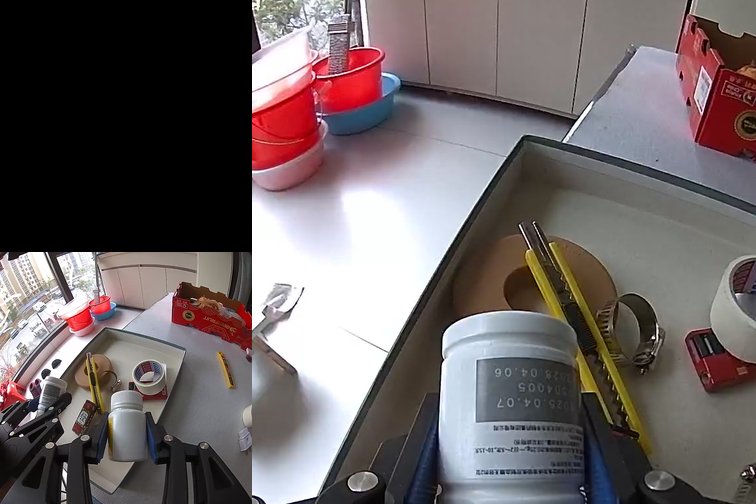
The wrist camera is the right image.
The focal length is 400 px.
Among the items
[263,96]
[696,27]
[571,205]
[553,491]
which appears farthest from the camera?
[263,96]

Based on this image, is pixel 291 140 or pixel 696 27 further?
pixel 291 140

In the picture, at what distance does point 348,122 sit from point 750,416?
4.702 ft

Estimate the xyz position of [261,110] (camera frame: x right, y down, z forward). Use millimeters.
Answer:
(-670, -419, 932)

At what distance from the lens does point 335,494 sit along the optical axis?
67 millimetres

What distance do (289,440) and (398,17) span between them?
142.0 centimetres

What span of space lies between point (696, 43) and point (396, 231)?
833 millimetres

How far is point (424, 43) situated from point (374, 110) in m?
0.321

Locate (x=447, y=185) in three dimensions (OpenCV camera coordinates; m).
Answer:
(-0.163, -0.196, 1.156)

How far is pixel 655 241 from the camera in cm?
25.6

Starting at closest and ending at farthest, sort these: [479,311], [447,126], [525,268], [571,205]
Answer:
[479,311]
[525,268]
[571,205]
[447,126]

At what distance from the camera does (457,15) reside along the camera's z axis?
47.89 inches

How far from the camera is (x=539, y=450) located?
8.2 centimetres

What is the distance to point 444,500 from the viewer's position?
80 millimetres

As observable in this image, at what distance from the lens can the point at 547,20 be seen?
1.111 metres

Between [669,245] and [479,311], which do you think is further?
[669,245]

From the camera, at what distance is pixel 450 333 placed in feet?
0.339

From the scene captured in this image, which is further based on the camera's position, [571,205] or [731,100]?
[731,100]

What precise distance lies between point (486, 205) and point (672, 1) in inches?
42.05

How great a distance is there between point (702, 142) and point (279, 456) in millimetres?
847

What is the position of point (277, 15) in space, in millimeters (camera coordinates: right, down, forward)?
(-830, -912, 1137)

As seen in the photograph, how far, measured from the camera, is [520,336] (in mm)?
98

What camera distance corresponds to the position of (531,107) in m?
1.396
